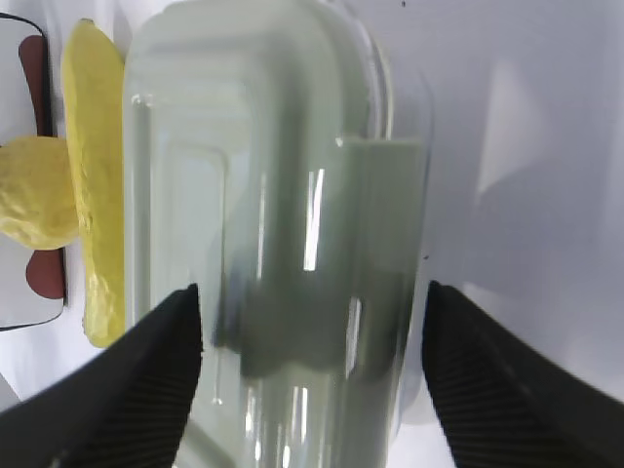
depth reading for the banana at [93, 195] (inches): 10
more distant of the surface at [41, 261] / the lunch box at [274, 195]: surface at [41, 261]
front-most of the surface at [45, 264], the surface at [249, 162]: surface at [249, 162]
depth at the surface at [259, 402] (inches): 5
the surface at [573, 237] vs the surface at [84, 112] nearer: surface at [573, 237]
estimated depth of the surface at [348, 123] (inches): 4
